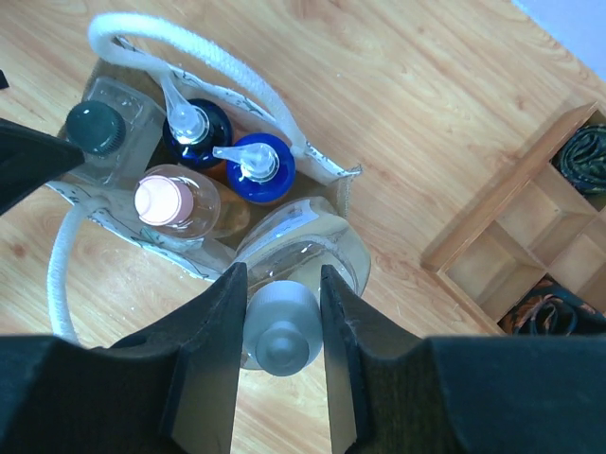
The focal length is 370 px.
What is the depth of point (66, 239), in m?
0.238
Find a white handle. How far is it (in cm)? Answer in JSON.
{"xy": [108, 26], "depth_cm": 17.9}
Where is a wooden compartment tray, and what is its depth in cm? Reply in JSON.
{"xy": [533, 229], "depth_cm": 44.3}
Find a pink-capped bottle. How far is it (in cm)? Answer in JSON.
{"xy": [186, 205], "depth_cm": 23.5}
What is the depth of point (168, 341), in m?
0.073
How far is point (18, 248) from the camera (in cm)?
41.4
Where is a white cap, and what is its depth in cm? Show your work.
Position in the image: (282, 323)
Endpoints: (283, 281), (283, 375)
Size in the image = 375 − 281 = 94 px
Physical size ≈ 3.2 cm
Distance from the camera = focal length × physical size / size in the image = 370 × 3.2 / 94 = 12.6 cm
